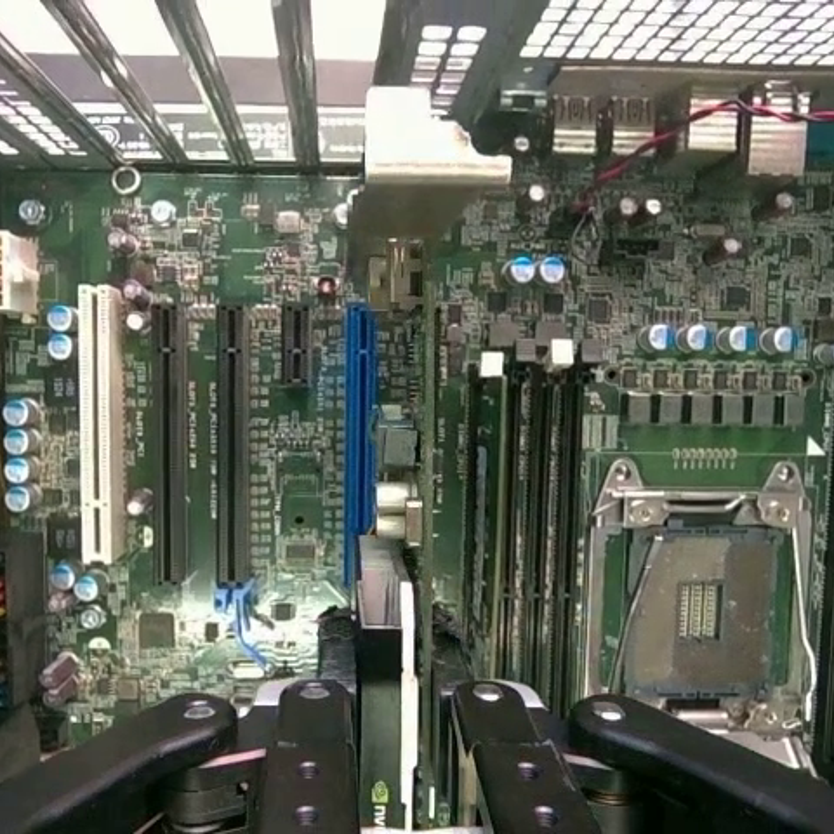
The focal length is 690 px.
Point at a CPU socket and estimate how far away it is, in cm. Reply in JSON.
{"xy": [699, 607], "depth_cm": 23.1}
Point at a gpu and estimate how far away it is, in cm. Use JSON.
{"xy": [388, 669], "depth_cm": 12.8}
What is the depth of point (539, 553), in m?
0.226
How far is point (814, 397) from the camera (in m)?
0.227
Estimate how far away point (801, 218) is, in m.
0.223
